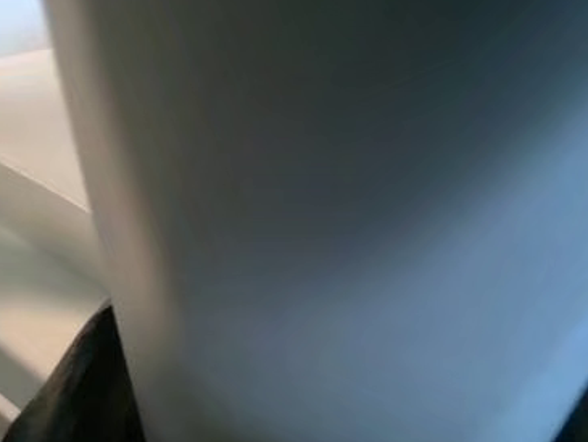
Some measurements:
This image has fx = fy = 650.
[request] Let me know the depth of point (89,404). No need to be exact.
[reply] about 62 millimetres
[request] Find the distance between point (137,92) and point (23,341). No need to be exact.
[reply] about 133 millimetres
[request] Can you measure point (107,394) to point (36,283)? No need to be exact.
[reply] about 138 millimetres
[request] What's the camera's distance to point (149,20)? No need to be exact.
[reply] about 51 millimetres
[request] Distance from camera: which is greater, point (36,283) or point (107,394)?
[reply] point (36,283)
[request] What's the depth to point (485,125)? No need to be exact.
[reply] about 52 millimetres
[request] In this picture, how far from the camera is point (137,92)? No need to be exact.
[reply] about 55 millimetres
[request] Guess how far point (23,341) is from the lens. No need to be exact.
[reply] about 167 millimetres
